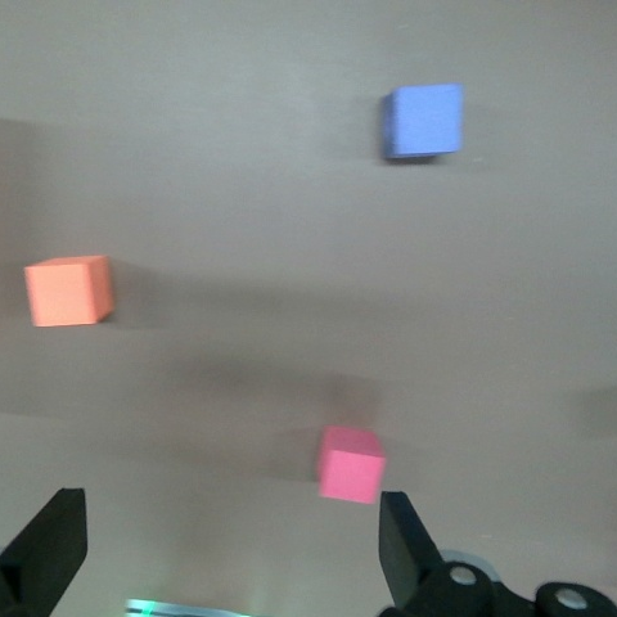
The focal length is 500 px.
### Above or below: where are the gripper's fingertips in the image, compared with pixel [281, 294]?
The gripper's fingertips appear below pixel [281, 294] in the image.

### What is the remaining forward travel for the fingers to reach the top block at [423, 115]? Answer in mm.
306 millimetres ahead.

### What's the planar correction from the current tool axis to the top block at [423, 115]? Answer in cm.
You'd move 15.2 centimetres right and 21.7 centimetres up.

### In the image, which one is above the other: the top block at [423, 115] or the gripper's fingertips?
In the image, the top block at [423, 115] is above the gripper's fingertips.

